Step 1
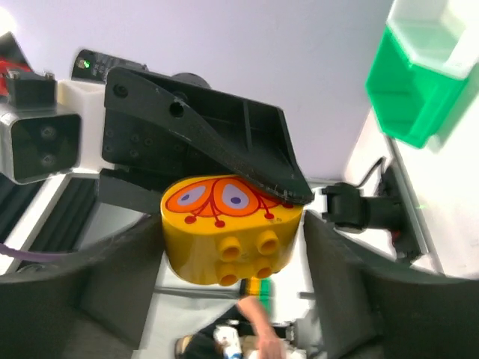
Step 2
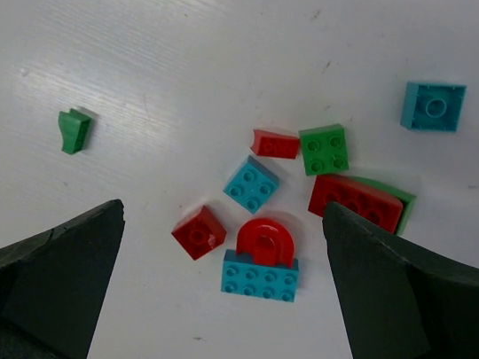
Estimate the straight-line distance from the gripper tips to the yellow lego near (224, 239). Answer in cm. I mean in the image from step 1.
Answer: 3.8
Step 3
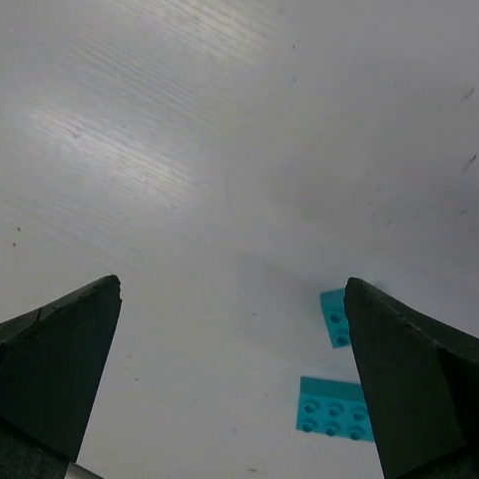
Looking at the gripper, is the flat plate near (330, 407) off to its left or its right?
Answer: right
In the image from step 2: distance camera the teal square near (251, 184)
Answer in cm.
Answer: 26.8
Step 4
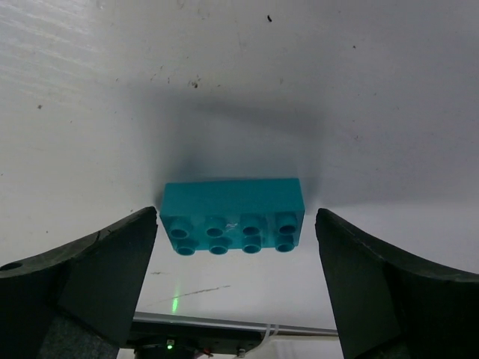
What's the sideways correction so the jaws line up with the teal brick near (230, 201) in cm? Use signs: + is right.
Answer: -0.1
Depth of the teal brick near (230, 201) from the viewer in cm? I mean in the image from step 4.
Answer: 13.2
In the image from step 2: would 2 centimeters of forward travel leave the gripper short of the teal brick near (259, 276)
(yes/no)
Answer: yes
